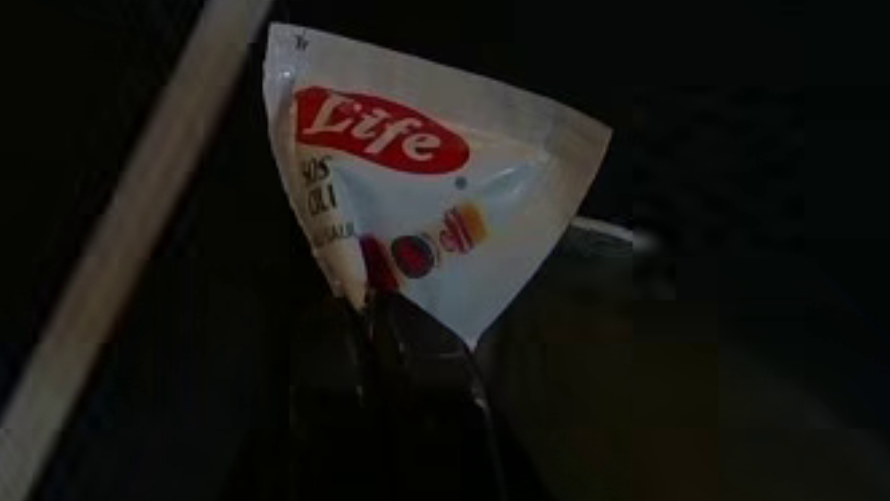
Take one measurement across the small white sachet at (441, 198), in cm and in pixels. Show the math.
Real size ≈ 3.3 cm
Opposite edges: (271, 139), (560, 240)
Apparent size = sqrt((560 - 271)^2 + (240 - 139)^2) = 306 px
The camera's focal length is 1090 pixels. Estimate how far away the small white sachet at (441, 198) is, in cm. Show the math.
Distance from the camera = focal length * real size / apparent size = 1090 * 3.3 / 306 = 11.8 cm
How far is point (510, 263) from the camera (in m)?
0.116
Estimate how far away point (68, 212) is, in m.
0.551
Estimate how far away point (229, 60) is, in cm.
56.2
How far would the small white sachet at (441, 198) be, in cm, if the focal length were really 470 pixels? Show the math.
Distance from the camera = focal length * real size / apparent size = 470 * 3.3 / 306 = 5.1 cm
